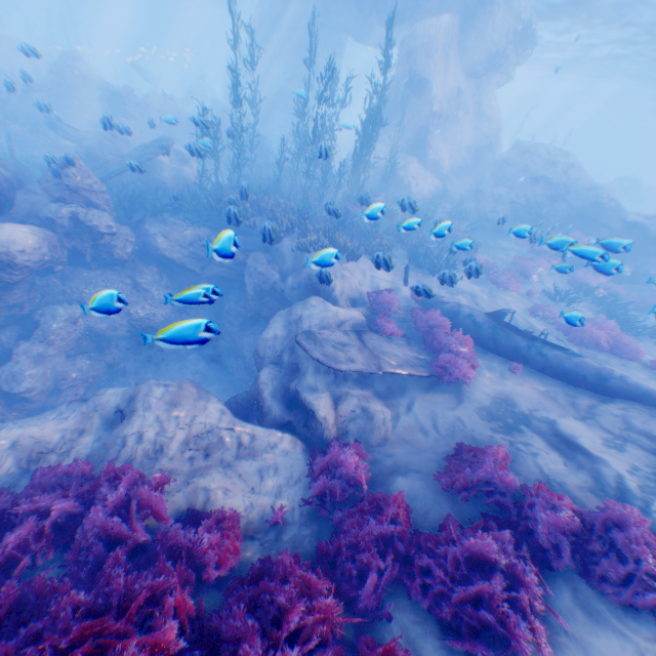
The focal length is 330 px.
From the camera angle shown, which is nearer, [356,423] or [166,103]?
[356,423]

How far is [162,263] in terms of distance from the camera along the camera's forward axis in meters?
13.4

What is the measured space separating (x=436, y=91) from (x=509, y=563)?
73.8 feet

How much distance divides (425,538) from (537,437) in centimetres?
353

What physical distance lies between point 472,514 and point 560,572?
1.26 meters

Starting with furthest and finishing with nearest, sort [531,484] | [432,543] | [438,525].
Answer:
[531,484], [438,525], [432,543]

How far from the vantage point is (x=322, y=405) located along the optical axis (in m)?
7.72

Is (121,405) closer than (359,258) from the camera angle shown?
Yes

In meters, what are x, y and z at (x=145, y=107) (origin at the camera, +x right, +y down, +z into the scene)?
(-13.01, -15.71, 23.33)

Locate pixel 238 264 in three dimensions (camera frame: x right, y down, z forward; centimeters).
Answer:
(-361, -254, 1321)

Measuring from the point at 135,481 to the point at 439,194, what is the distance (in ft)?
73.8

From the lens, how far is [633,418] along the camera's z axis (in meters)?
7.12

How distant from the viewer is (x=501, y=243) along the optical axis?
18.3 m

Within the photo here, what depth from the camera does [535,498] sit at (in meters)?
4.87

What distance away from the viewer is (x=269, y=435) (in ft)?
23.8

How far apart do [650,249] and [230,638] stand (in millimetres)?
23570

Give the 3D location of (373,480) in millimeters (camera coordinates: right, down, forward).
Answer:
(884, 2951, 6359)

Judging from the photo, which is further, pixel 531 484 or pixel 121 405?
pixel 121 405

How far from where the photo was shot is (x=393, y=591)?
443cm

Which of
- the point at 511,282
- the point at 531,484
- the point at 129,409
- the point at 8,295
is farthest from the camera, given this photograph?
the point at 511,282

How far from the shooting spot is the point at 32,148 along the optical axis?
766 inches

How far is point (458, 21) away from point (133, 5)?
81220mm

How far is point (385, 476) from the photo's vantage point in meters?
6.41
